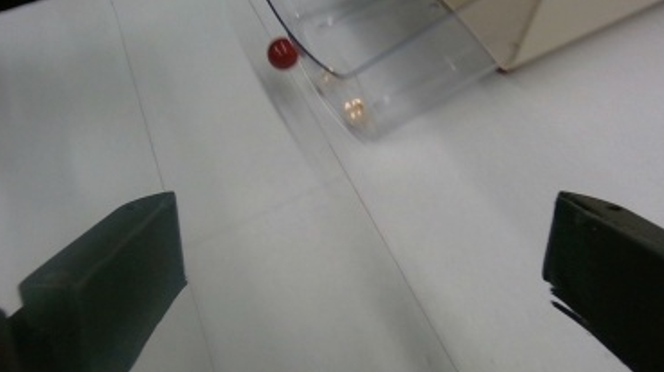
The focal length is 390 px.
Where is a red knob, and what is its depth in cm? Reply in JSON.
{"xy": [281, 53], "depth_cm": 20.8}
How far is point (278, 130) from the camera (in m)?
0.224
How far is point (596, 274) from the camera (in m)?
0.080
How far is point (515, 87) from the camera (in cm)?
22.2
